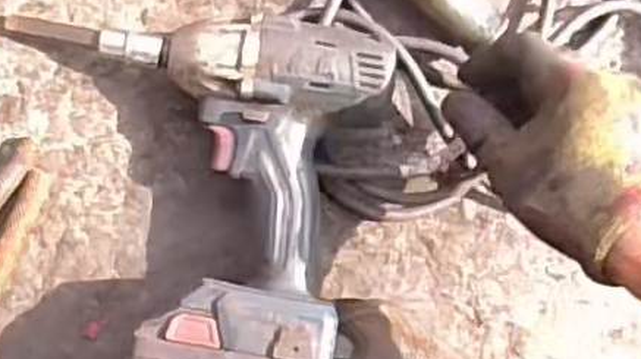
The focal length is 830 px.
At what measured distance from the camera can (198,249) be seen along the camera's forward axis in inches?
21.40

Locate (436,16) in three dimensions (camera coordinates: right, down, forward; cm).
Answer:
(7.2, -10.3, 54.4)

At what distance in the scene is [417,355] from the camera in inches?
21.27

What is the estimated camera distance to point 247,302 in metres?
0.462

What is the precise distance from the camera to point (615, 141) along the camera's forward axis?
1.402 ft

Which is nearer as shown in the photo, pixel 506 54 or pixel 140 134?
pixel 506 54

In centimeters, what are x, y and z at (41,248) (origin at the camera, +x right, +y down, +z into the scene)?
(-17.7, 4.4, 51.3)

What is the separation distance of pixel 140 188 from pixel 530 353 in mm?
292

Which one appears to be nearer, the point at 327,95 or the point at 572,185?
the point at 572,185

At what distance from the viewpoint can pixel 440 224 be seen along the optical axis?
1.901 feet

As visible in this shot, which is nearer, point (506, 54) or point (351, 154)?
point (506, 54)

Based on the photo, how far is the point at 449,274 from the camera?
0.584 meters

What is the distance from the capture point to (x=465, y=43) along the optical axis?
548 mm

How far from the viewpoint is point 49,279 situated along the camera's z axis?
0.515 metres

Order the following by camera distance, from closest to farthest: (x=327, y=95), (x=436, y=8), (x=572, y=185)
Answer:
(x=572, y=185) → (x=327, y=95) → (x=436, y=8)

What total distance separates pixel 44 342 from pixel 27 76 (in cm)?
16.9

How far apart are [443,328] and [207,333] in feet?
0.628

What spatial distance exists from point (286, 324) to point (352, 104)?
0.132 m

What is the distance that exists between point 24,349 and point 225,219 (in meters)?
0.153

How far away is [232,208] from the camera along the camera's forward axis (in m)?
0.550

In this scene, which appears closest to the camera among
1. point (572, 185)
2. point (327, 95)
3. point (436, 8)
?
point (572, 185)

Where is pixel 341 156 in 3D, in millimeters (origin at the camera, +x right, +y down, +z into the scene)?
(13, -16, 563)

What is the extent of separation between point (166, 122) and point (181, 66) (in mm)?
54
